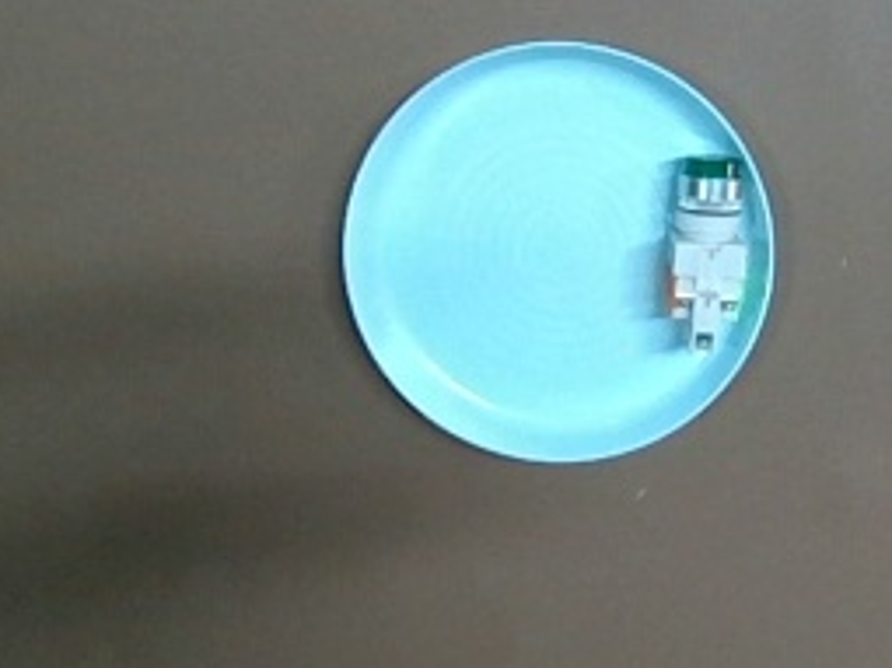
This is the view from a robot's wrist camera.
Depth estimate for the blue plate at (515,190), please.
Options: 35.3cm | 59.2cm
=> 59.2cm
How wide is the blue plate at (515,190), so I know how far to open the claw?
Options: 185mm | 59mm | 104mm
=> 185mm
